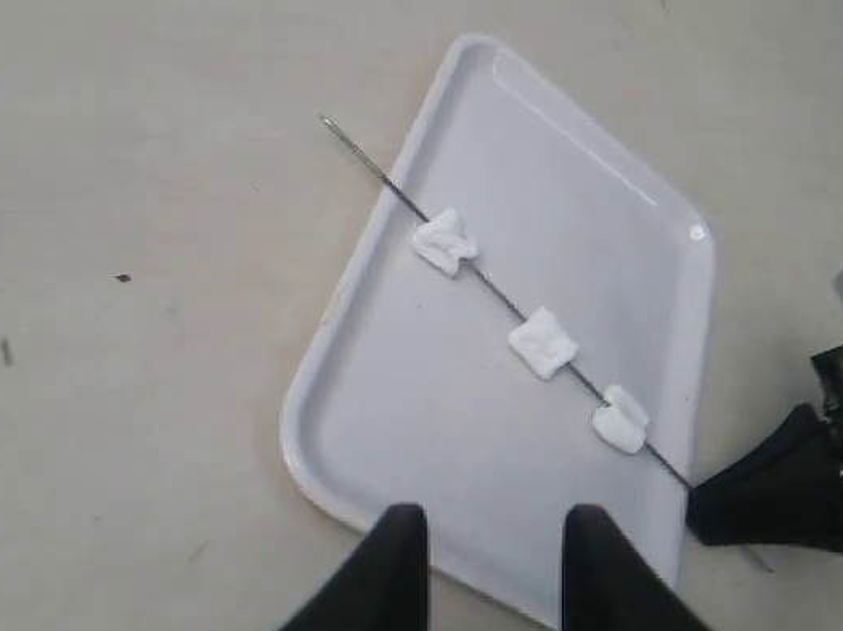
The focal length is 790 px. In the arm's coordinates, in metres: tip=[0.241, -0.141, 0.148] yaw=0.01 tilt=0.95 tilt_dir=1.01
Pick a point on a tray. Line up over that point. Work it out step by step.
Tray: at (413, 405)
Going straight down, the gripper lands at: (174, 621)
Gap right in the picture: about 0.079 m
Gap up in the picture: about 0.083 m
Picture right, in the arm's axes = (cos(yaw), sin(yaw)) = (cos(0.01), sin(0.01)) = (1.000, 0.010)
Picture up, in the arm's axes = (-sin(yaw), cos(yaw)) = (-0.010, 1.000)
Move = gap right * picture right + gap up * picture up = 0.079 * (1.000, 0.010) + 0.083 * (-0.010, 1.000) = (0.078, 0.084) m
New position = tip + move = (0.241, -0.141) + (0.078, 0.084) = (0.319, -0.057) m
Distance to move = sqrt(0.078^2 + 0.084^2) = 0.115 m
Lined up before the move (within 0.02 m)? 0.115 >= 0.02, so no
